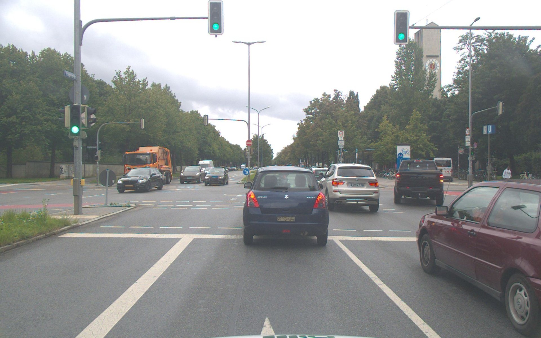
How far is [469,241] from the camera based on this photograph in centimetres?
539

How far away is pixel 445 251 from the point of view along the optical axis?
612cm

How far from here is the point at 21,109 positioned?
1856 inches

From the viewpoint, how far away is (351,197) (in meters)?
15.2

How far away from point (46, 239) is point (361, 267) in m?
6.32

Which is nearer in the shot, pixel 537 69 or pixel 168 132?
pixel 537 69

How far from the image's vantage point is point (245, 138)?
1683 inches

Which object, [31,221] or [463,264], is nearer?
[463,264]

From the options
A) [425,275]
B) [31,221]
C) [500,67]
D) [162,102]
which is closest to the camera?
[425,275]

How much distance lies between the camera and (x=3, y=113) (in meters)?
47.3

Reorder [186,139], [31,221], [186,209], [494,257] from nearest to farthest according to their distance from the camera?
1. [494,257]
2. [31,221]
3. [186,209]
4. [186,139]

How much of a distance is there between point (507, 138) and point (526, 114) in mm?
4932

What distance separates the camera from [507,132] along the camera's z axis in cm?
5042

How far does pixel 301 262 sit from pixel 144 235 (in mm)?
3961

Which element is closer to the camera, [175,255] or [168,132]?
[175,255]

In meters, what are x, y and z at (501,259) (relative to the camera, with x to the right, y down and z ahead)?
(2.34, 0.92, 4.71)

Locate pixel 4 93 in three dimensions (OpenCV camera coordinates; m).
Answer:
(-28.47, -7.29, 47.79)

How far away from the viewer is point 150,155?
1522 inches

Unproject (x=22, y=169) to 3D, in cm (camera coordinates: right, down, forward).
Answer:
(-2988, 41, 5387)

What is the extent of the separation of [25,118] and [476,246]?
51.4 m

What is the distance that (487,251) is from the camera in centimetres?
500

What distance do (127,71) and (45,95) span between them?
9.82 meters

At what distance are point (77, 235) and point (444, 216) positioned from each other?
7.55m
